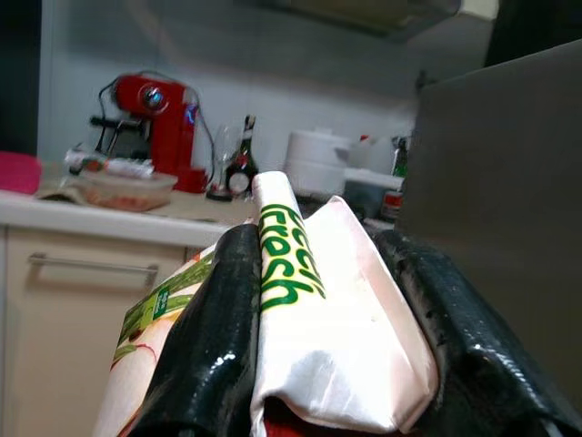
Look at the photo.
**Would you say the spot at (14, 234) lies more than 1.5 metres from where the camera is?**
no

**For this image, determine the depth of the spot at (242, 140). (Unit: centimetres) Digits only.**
110

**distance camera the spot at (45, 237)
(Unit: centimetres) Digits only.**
62

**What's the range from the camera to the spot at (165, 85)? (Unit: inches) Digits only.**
36

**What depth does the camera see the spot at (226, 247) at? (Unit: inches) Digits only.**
3

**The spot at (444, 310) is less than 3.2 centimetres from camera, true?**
no

